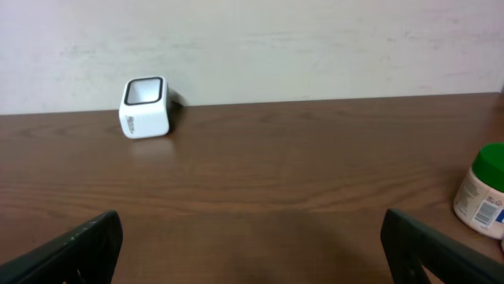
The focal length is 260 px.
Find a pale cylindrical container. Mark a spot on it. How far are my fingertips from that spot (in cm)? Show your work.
Where the fingertips would meet: pixel (249, 234), depth ~ 9.5 cm
Pale cylindrical container: pixel (478, 202), depth ~ 26.3 cm
Forward = object depth - fingertip depth = 26.3 - 9.5 = 16.8 cm
Right of the fingertips ~ 23.8 cm
Down from the fingertips ~ 2.9 cm
Total distance = sqrt(forward**2 + right**2 + down**2) = sqrt(16.8**2 + 23.8**2 + 2.9**2) = 29.3 cm
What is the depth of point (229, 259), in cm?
26.6
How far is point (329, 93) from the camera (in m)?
0.604
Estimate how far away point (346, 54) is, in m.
0.558
